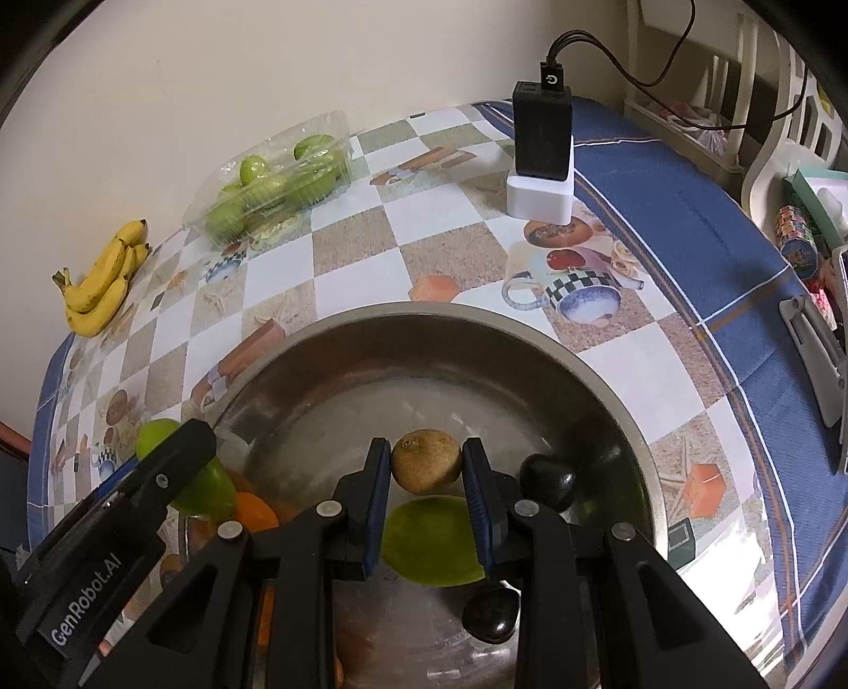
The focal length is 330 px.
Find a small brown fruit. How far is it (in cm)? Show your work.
Pixel: (425, 458)
Opposite edges: (418, 430), (433, 491)
Size in pixels = √((433 − 418)² + (491 − 430)²) = 63 px
Actual size ≈ 2.3 cm
Depth = focal length × actual size ÷ size in pixels = 330 × 2.3 ÷ 63 = 12.0 cm
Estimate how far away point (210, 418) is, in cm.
15.4
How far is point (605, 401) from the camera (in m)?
0.117
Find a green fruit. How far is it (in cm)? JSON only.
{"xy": [210, 494], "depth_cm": 11.1}
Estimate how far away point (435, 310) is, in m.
0.153
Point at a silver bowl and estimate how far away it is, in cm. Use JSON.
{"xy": [298, 420], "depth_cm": 17.4}
